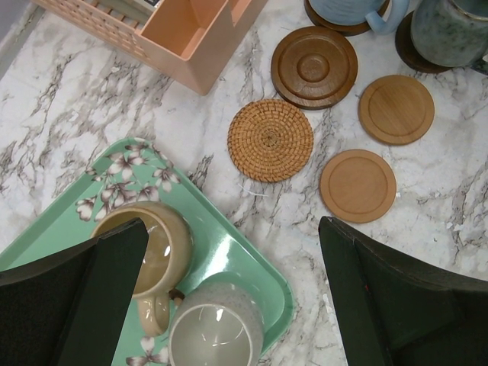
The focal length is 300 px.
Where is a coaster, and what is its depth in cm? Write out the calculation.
Pixel: (270, 139)
Edge pixels: (227, 141), (313, 141)
Size in the image = 313 − 227 = 86 px
True size ≈ 10.6 cm
Distance = focal length × true size / size in the image = 300 × 10.6 / 86 = 37.0 cm
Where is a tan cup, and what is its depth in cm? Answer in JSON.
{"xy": [177, 255], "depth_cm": 28.3}
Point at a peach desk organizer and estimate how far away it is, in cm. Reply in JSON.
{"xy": [188, 40], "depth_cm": 39.7}
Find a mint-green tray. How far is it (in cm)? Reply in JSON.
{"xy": [133, 171], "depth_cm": 38.4}
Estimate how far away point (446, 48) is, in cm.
31.9
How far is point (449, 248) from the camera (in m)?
0.346
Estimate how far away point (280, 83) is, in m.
0.376
